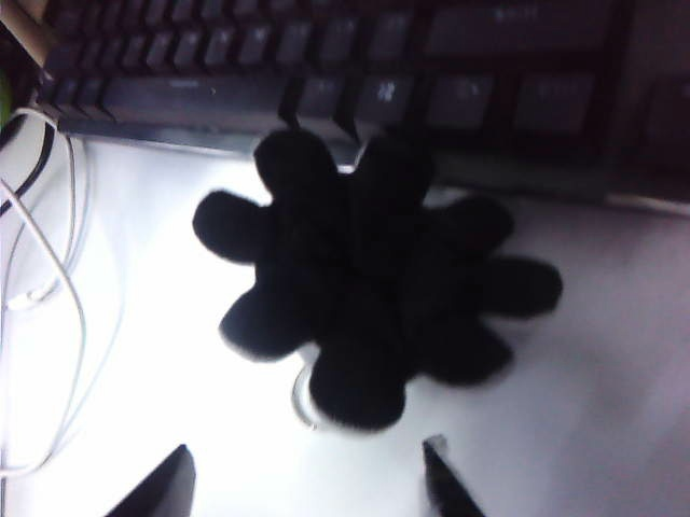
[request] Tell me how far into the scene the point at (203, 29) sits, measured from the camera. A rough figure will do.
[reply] 19 centimeters
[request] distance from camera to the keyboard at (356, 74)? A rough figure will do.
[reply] 15 centimeters
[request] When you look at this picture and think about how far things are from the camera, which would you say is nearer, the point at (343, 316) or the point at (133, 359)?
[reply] the point at (343, 316)
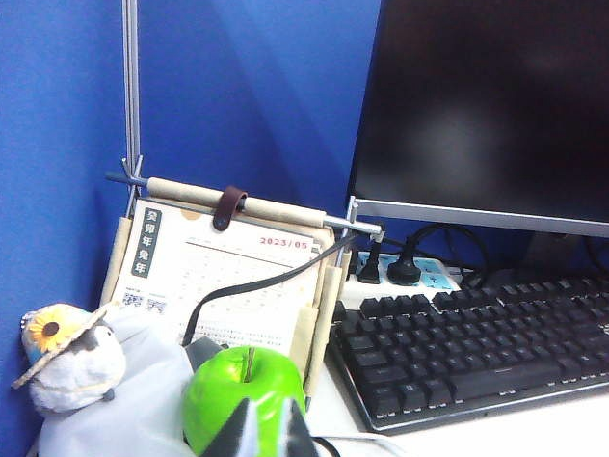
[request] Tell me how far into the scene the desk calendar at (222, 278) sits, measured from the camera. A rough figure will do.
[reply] 37 centimeters
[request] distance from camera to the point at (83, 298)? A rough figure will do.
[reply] 39 centimeters
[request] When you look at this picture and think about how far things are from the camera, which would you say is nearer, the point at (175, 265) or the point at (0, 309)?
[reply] the point at (0, 309)
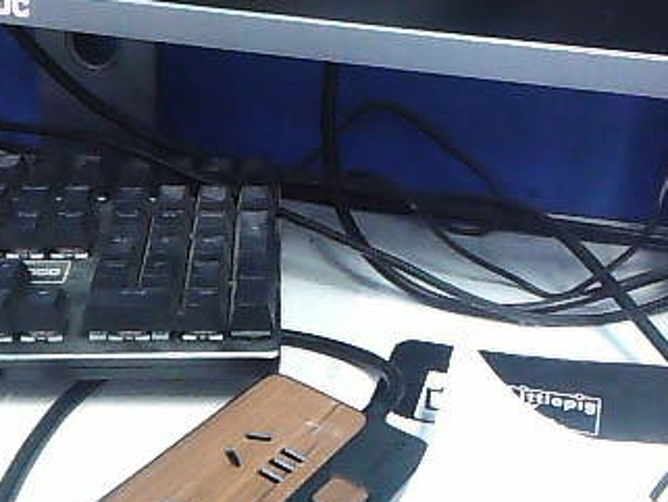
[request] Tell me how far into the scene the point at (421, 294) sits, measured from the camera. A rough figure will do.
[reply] 47 centimeters
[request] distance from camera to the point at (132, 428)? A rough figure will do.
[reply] 37 centimeters
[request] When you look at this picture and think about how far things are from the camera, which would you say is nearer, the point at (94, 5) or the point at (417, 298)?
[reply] the point at (94, 5)
